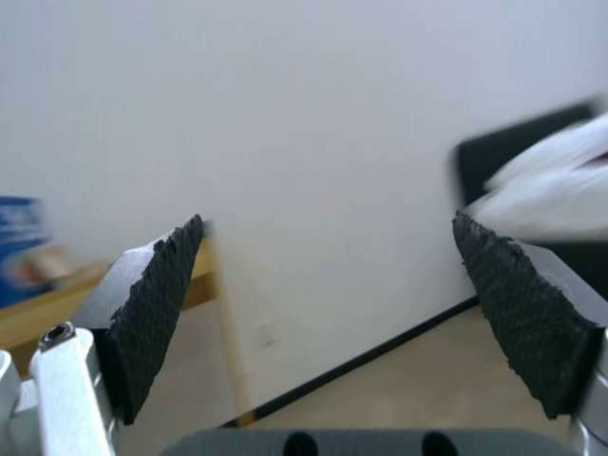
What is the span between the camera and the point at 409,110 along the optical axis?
2007 mm

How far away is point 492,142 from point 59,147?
2.518m

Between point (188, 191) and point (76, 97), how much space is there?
0.592 metres

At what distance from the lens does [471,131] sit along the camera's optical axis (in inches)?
83.95

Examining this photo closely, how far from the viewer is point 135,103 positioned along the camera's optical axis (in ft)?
5.038

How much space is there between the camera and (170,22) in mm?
1575

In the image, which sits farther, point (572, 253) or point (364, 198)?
point (364, 198)

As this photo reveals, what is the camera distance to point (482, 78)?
2164 mm

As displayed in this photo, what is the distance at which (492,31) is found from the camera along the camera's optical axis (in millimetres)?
2190

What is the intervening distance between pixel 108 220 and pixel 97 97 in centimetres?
44.7

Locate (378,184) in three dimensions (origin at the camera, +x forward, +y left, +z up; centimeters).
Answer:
(193.7, -45.8, 20.6)

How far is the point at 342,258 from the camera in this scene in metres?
1.858

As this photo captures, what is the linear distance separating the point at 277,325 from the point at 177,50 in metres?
1.212

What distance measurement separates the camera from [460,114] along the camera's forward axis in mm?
2112

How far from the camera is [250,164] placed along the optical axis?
171.3 cm

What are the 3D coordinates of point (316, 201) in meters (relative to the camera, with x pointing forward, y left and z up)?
(1.824, -0.071, 0.119)

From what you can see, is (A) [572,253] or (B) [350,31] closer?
(A) [572,253]

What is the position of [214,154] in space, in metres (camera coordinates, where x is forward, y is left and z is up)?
(1.654, 0.482, 0.298)

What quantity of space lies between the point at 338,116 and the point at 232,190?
71.5cm

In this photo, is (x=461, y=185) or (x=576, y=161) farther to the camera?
(x=461, y=185)

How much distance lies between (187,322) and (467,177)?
1.854m
